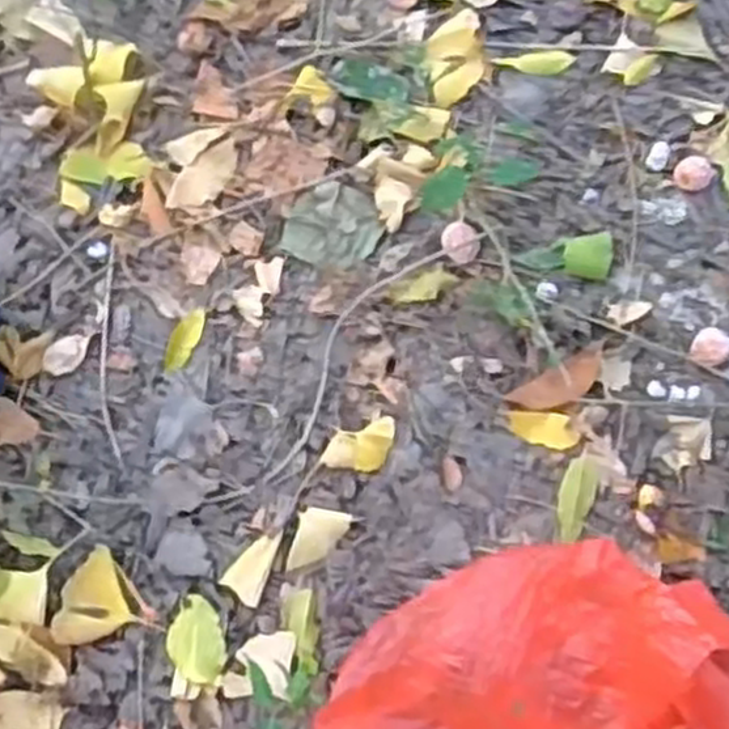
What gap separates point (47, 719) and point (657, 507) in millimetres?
336

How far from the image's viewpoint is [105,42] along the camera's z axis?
0.630 metres

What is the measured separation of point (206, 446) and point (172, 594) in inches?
3.19

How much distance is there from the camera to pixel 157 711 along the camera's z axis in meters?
0.516

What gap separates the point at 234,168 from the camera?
24.25 inches

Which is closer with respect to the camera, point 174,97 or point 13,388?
point 13,388

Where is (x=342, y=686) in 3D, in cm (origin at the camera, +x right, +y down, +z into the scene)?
(-1.1, 15.3, 48.9)

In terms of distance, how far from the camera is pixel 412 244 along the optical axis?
0.601 meters

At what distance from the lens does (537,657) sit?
493mm

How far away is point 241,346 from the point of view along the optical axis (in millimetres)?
581

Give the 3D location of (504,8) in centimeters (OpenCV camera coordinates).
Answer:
(9.3, -23.7, 66.4)

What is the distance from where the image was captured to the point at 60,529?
0.539 meters

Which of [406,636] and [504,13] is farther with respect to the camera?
[504,13]

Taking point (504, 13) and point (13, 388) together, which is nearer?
point (13, 388)

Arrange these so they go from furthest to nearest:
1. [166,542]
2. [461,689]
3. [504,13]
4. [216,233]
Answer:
[504,13]
[216,233]
[166,542]
[461,689]

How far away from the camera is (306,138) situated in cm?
62.9

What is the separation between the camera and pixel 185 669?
1.701 feet

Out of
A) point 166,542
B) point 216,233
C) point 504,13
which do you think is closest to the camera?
point 166,542

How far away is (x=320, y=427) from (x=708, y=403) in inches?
8.59

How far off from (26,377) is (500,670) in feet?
0.979

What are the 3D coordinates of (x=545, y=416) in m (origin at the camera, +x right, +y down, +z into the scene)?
(0.100, 0.029, 0.568)

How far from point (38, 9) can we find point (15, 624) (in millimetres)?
388

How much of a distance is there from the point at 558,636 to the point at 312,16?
416 mm
